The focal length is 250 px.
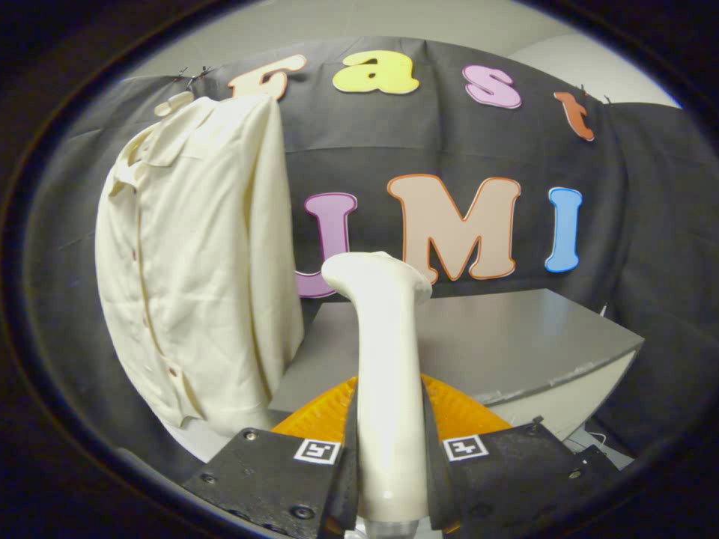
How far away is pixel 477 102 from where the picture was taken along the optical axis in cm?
45.8

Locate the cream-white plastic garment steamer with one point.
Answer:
(382, 352)

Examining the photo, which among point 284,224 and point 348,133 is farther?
point 348,133

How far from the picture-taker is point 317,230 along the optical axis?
0.559 meters

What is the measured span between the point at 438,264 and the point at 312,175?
1.262 feet

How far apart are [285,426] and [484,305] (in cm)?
42.3

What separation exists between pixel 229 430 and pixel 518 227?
0.764 meters

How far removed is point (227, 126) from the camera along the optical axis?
20.0 centimetres

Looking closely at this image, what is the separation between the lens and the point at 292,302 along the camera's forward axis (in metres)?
0.301

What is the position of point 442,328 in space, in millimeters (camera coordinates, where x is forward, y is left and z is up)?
(338, -121, -100)

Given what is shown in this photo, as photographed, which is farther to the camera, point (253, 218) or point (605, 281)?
point (605, 281)

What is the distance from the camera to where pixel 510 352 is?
247 mm

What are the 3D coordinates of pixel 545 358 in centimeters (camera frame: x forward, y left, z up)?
(21.6, -22.3, -12.4)

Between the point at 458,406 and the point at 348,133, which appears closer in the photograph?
the point at 458,406

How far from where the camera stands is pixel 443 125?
19.08 inches

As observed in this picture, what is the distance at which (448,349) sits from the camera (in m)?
0.279

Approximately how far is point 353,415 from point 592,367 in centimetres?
28.9

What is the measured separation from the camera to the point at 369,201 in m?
0.534
